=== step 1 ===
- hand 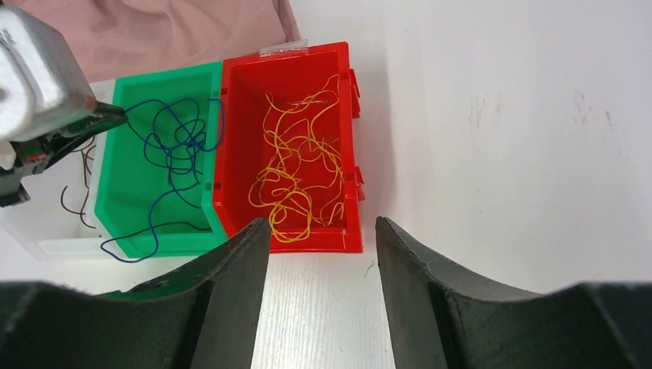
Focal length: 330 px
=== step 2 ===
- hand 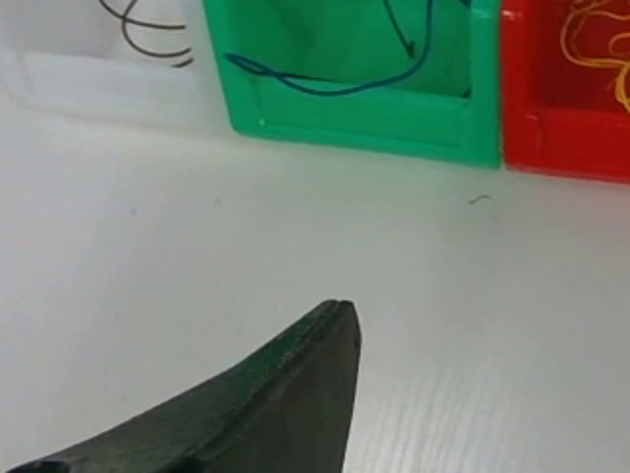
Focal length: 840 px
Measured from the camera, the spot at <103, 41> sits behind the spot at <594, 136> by 15 centimetres.
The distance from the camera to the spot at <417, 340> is 35 centimetres.
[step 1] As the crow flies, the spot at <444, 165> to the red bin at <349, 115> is 11 centimetres.
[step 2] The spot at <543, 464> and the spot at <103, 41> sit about 30 centimetres from each other.
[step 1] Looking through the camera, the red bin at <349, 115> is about 27 centimetres away.
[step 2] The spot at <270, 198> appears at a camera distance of 40 centimetres.
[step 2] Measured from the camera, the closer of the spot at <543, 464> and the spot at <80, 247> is the spot at <543, 464>.
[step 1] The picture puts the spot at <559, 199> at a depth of 29 centimetres.
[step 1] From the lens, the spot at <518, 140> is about 31 centimetres away.
